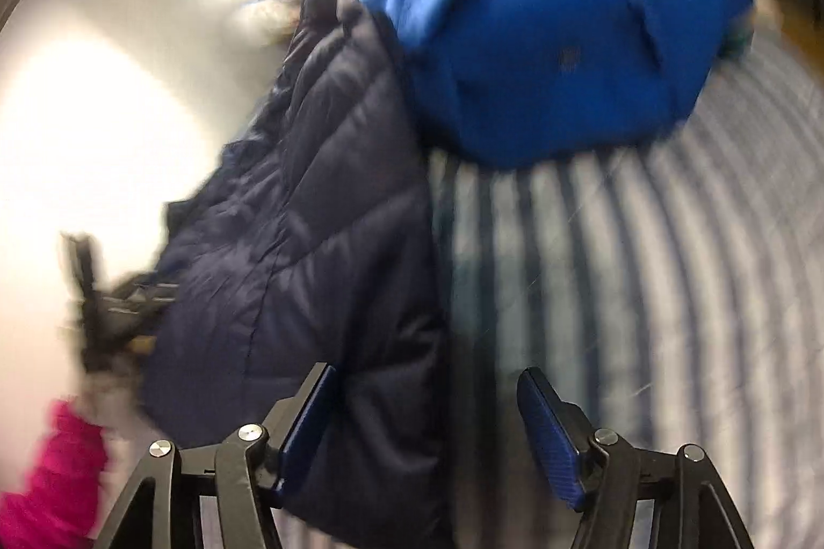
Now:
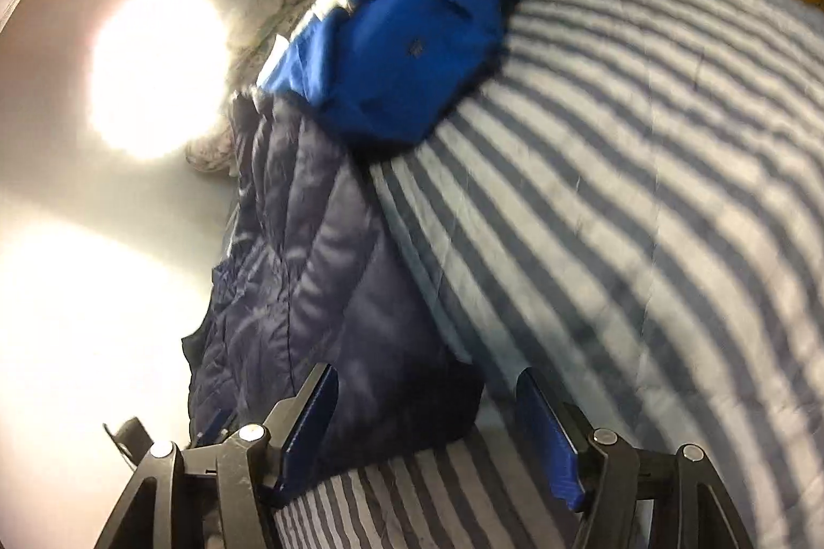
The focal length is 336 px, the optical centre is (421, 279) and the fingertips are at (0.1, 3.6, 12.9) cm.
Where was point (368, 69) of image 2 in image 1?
[493, 43]
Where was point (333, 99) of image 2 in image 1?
[430, 54]
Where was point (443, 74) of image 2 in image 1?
[583, 112]
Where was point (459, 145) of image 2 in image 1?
[550, 213]
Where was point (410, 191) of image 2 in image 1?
[464, 229]
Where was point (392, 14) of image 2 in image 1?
out of view
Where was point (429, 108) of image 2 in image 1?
[542, 139]
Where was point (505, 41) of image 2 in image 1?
[679, 125]
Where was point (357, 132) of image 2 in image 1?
[438, 117]
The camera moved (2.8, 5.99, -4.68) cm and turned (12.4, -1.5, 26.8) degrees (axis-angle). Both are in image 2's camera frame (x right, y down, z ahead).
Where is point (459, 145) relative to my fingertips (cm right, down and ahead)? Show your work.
Match in image 1: (550, 213)
Lens distortion: small
With the camera's turn undone = (550, 213) rotated by (-12.4, 1.5, -26.8) degrees = (529, 232)
Shift in y = 232 - 145 = 87 px
Pixels from centre = 232 - 279 = -47 px
Depth = (focal length × move down - pixels from centre × move ahead) / shift = (336 × 5.99 - (-47) × (-4.68)) / 87 = (2012.64 - 219.96) / 87 = 1792.68 / 87 = 20.6 cm
Right of the camera ≈ 2.5 cm
Down from the camera ≈ -8.8 cm
Offset = (right, down, depth) - fingertips = (2.5, -8.8, 20.6) - (0.1, 3.6, 12.9) = (2.4, -12.4, 7.7) cm
Between the fingers? no
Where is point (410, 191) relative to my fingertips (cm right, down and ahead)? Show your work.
Match in image 1: (464, 229)
Lens distortion: small
With the camera's turn undone = (464, 229) rotated by (-12.4, 1.5, -26.8) degrees = (462, 284)
Shift in y = 284 - 191 = 93 px
Pixels from centre = 284 - 279 = 5 px
Depth = (focal length × move down - pixels from centre × move ahead) / shift = (336 × 5.99 - 5 × (-4.68)) / 93 = (2012.64 - (-23.4)) / 93 = 2036.04 / 93 = 21.9 cm
Right of the camera = (x - centre x) × depth / focal length = (410 - 421) × 21.9 / 336 = -0.7 cm
Down from the camera = (y - centre y) × depth / focal length = (191 - 279) × 21.9 / 336 = -5.7 cm
Offset = (right, down, depth) - fingertips = (-0.7, -5.7, 21.9) - (0.1, 3.6, 12.9) = (-0.8, -9.3, 9.0) cm
Between the fingers? no
